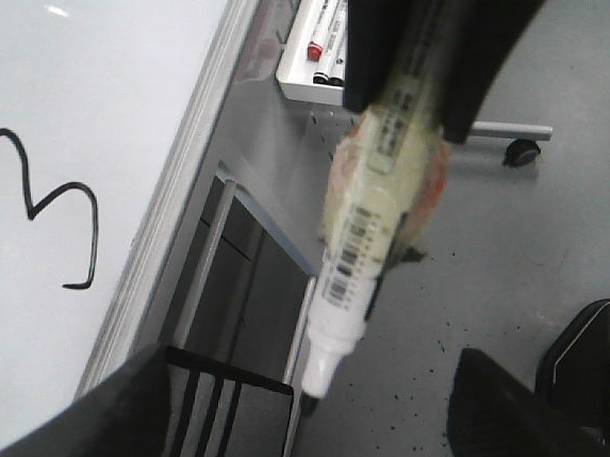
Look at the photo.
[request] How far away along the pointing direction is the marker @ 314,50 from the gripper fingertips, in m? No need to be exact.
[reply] 0.42 m ahead.
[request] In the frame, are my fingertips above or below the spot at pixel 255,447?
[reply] In the frame, the fingertips are above the spot at pixel 255,447.
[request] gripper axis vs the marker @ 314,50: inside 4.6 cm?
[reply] nope
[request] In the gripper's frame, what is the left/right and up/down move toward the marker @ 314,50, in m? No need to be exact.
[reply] Shift 0.01 m right and 0.06 m up.
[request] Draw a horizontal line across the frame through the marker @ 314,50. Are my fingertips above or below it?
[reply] The fingertips appear below the marker @ 314,50 in the frame.
